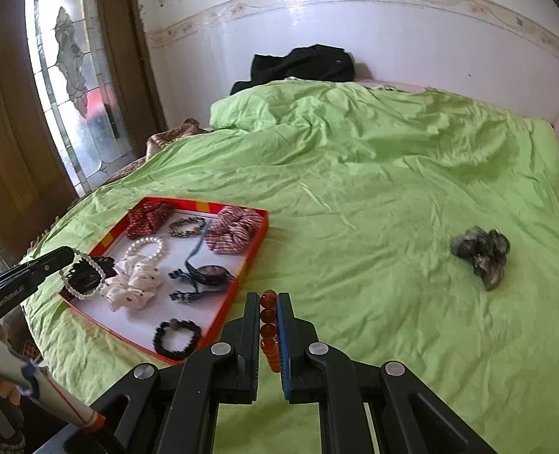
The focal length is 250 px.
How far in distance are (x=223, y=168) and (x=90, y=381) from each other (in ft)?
1.672

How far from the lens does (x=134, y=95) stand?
936 mm

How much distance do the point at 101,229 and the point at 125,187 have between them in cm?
18.2

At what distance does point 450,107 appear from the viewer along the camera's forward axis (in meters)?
0.435

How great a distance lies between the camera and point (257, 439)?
0.161 m

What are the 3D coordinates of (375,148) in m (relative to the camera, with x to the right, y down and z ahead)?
(0.220, -0.179, 0.521)

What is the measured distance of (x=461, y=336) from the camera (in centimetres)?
21.6

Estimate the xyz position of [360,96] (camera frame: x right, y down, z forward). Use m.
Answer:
(0.202, -0.320, 0.526)

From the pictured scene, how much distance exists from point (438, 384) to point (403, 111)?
0.532 meters

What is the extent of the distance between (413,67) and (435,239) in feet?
2.091

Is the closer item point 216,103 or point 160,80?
point 216,103

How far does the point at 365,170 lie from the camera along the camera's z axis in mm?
497

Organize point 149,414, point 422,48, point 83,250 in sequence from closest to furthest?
point 149,414, point 83,250, point 422,48

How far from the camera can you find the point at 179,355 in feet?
0.738

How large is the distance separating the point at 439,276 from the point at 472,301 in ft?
0.207

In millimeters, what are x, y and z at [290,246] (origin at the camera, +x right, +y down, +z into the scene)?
(16, 29, 364)

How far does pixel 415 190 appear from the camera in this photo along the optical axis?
1.460ft

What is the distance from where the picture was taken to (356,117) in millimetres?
533

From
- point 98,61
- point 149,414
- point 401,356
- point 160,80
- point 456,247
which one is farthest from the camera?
point 160,80

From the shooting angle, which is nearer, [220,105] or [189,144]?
[189,144]

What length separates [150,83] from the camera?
0.980 meters

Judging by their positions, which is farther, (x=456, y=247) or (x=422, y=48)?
(x=422, y=48)

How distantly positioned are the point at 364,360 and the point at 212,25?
121.9 cm
